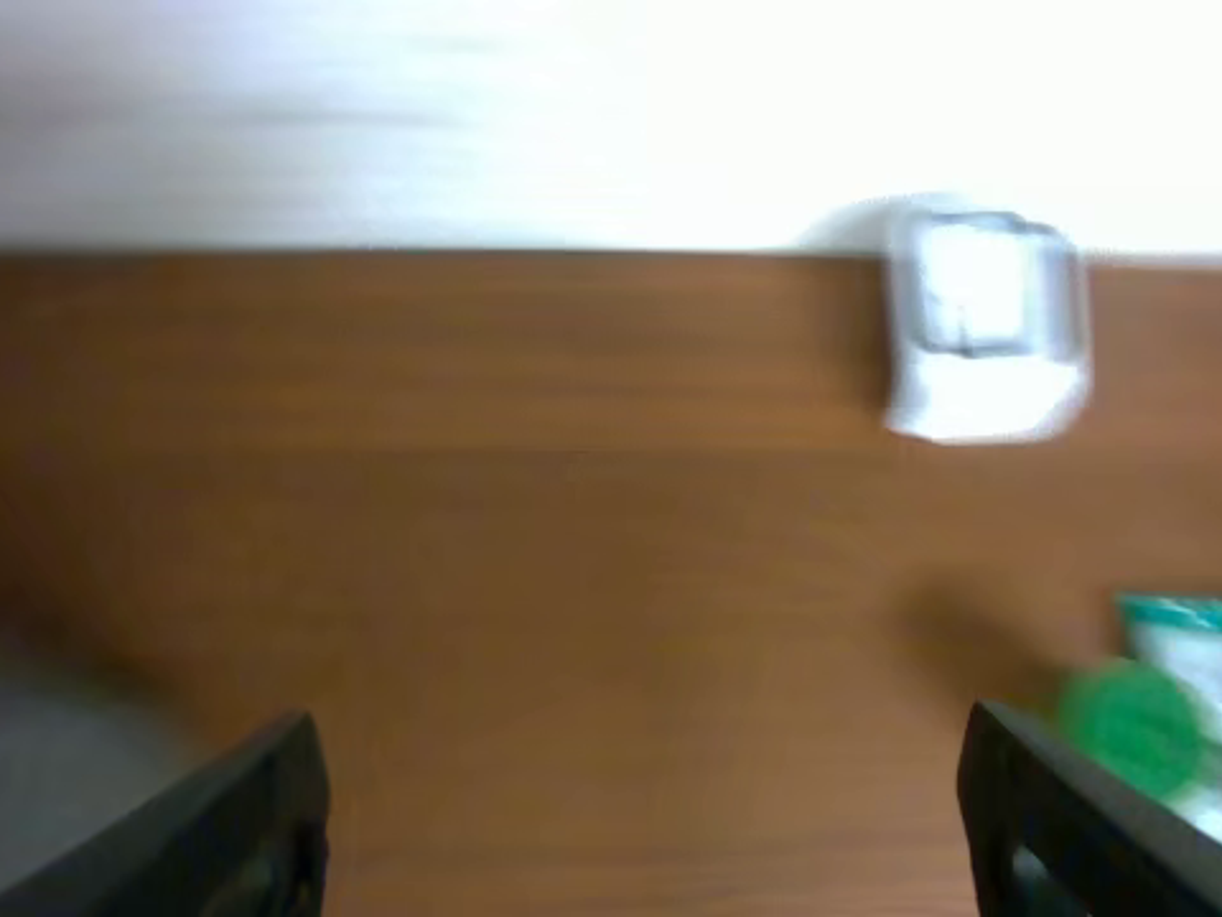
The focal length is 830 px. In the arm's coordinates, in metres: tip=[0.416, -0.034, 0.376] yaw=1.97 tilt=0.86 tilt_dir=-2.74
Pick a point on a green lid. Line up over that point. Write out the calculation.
Green lid: at (1131, 724)
Where the gripper would land: (642, 802)
Offset right in the picture ≈ 0.232 m
Offset up in the picture ≈ 0.035 m
Picture right, in the arm's axes = (cos(yaw), sin(yaw)) = (cos(1.97), sin(1.97)) = (-0.389, 0.921)
Picture up, in the arm's axes = (-sin(yaw), cos(yaw)) = (-0.921, -0.389)
Move = offset right × picture right + offset up × picture up = 0.232 × (-0.389, 0.921) + 0.035 × (-0.921, -0.389) = (-0.122, 0.200) m
Target = tip + move = (0.416, -0.034) + (-0.122, 0.200) = (0.294, 0.166) m
Length of the move = √((-0.122)² + 0.200²) = 0.234 m
Already lined up (within 0.02 m)? 0.234 ≥ 0.02, so no
